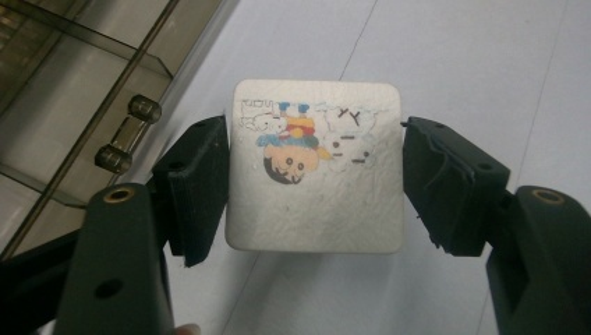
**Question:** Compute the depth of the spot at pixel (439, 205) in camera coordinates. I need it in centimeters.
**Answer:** 8.5 cm from the camera.

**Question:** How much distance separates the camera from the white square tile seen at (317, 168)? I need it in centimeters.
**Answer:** That's 10.5 cm.

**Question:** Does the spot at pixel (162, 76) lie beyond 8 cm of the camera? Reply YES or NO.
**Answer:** YES

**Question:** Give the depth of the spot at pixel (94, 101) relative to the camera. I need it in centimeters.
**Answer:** Roughly 14.9 cm.

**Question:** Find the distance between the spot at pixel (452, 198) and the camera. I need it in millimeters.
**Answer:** About 80 mm from the camera.

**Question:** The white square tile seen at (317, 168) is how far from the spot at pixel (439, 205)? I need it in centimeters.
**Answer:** Close to 4.0 cm.

